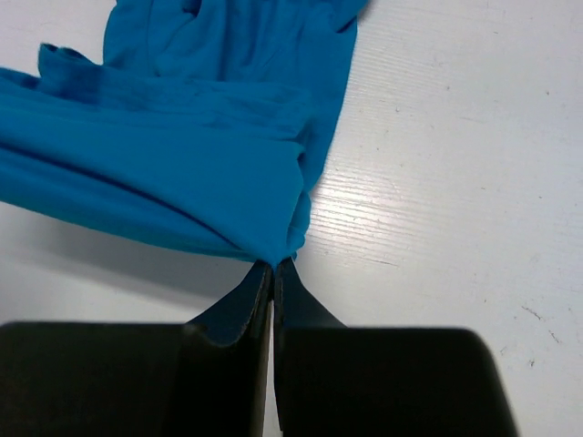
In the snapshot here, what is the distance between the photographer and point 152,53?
30.5cm

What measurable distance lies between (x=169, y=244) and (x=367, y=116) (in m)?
0.214

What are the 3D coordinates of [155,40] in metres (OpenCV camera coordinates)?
(-0.118, -0.159, 0.307)

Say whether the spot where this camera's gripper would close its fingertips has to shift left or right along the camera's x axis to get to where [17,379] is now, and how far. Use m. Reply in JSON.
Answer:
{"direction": "left", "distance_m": 0.017}

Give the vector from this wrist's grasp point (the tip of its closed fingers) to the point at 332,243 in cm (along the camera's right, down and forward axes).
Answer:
(3.8, -0.1, 13.3)

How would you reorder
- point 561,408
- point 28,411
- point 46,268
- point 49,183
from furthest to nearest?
point 46,268, point 561,408, point 49,183, point 28,411

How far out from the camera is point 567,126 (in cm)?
28.8

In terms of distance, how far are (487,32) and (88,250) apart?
38.6 cm

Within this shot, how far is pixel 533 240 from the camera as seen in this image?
0.274 m

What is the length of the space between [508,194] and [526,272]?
0.204ft

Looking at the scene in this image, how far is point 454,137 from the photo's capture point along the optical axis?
0.956 feet

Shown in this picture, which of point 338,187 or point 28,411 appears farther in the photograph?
point 338,187

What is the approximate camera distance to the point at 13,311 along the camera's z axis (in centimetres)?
28.6

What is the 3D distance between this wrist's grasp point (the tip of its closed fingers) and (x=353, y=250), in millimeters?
142

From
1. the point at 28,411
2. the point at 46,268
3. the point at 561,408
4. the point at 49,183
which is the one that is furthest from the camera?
the point at 46,268

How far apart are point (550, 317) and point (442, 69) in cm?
21.5

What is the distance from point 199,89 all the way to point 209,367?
0.917 feet

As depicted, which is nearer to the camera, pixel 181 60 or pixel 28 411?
pixel 28 411

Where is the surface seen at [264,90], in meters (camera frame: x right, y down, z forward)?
(-0.022, -0.107, 0.286)

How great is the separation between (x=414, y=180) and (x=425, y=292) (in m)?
0.089

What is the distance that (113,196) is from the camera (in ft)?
0.465

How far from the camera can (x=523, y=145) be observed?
287 millimetres

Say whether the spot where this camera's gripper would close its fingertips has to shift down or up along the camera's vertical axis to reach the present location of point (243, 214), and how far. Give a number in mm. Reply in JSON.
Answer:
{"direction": "up", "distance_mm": 20}

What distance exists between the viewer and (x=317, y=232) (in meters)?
0.284

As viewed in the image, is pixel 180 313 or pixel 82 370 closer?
pixel 82 370

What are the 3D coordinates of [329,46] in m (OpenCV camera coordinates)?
(0.032, -0.150, 0.301)

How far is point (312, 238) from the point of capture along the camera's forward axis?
0.283 metres
